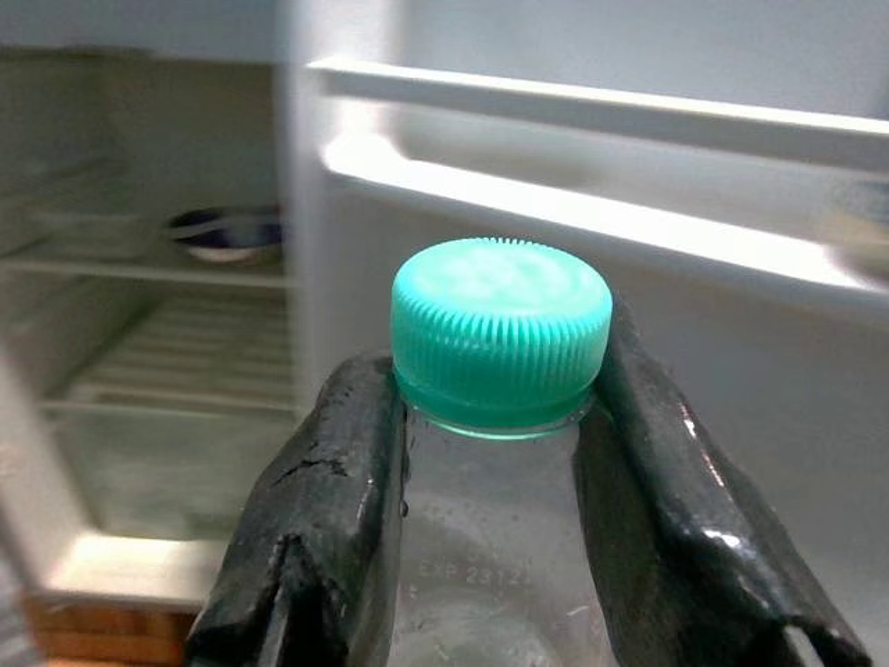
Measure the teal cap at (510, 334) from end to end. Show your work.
Physical span ~ 2.8 cm
Opposite edges: (392, 334), (606, 334)
Span in pixels = 606 - 392 = 214 px
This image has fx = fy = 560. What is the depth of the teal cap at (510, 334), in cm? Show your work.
Distance from the camera = focal length * physical span / span in pixels = 560 * 2.8 / 214 = 7.3 cm
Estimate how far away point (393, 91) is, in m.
0.250
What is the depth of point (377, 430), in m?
0.069
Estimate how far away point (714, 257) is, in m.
0.182
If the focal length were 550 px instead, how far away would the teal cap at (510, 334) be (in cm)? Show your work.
Distance from the camera = focal length * physical span / span in pixels = 550 * 2.8 / 214 = 7.2 cm
